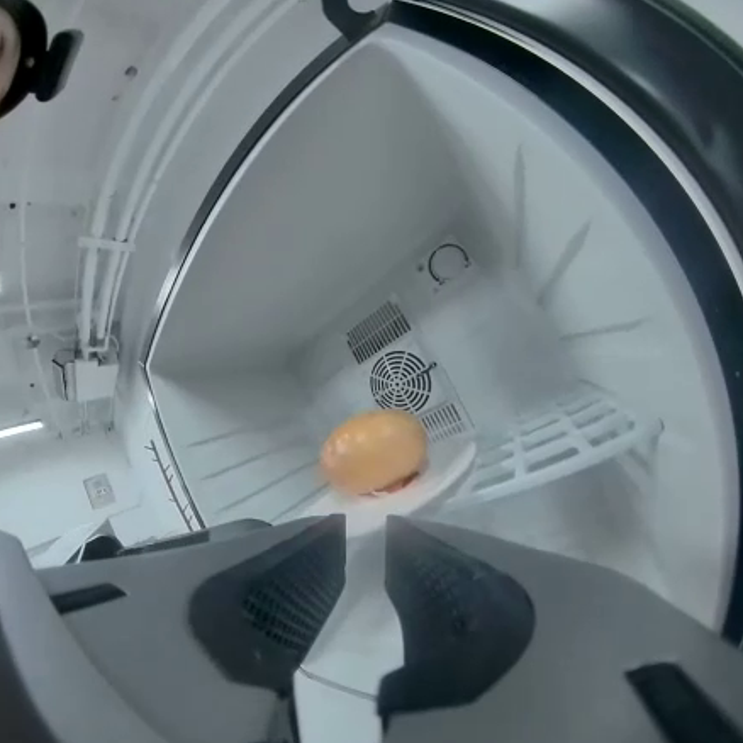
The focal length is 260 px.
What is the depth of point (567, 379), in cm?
21.9
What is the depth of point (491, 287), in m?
0.250
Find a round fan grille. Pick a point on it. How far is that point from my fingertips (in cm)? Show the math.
Where the fingertips would meet: pixel (352, 509), depth: about 10.7 cm
Round fan grille: pixel (399, 374), depth: about 31.6 cm
Ahead = object depth - fingertip depth = 31.6 - 10.7 = 20.9 cm
Right of the fingertips: about 4.5 cm
Down from the fingertips: about -7.1 cm
Straight-line distance = sqrt(ahead^2 + right^2 + down^2) = sqrt(20.9^2 + 4.5^2 + (-7.1)^2) = 22.5 cm
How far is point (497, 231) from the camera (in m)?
0.184
